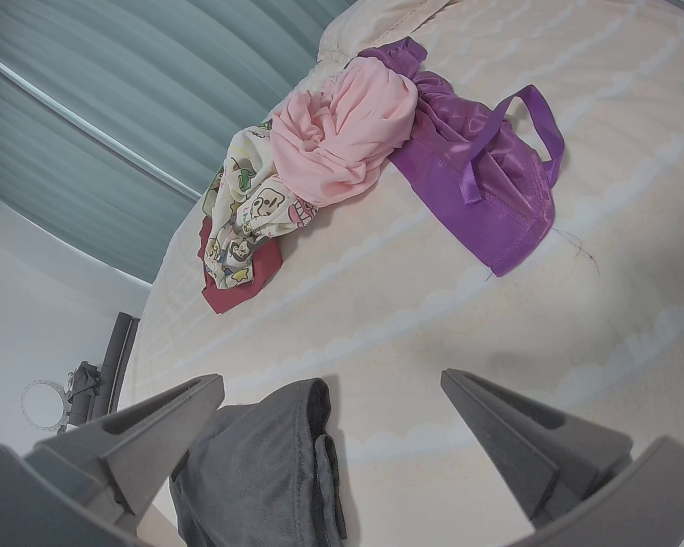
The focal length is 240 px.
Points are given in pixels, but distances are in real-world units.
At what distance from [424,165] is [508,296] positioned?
0.13 metres

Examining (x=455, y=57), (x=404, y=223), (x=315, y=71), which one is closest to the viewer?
(x=404, y=223)

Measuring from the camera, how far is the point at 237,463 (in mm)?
173

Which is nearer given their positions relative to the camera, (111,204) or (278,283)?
(278,283)

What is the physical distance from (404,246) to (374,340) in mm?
78

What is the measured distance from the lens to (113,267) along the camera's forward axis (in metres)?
1.97

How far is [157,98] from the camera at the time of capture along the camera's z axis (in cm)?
97.5

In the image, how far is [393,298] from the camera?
0.585 ft

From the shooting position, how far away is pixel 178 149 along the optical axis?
1.28m

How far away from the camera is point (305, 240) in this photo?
29.0 centimetres

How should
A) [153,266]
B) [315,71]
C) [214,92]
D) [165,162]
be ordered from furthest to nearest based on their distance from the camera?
1. [153,266]
2. [165,162]
3. [214,92]
4. [315,71]

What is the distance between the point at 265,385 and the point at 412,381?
0.521ft

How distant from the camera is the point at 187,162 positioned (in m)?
1.37

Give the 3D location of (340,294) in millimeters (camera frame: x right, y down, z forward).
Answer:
(-1, 19, 215)

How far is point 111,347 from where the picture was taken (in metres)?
1.70

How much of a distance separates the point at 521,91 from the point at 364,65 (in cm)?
20.5

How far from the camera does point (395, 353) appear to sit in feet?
0.52

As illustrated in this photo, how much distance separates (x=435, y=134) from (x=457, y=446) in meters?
0.24

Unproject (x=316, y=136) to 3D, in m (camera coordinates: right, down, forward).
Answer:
(-0.031, -0.171, 0.270)

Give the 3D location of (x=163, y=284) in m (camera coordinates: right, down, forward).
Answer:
(-0.843, 0.063, 0.954)

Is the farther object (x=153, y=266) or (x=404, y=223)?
(x=153, y=266)

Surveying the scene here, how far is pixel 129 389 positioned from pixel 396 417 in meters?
1.16

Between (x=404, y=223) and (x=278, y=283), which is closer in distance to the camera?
(x=404, y=223)
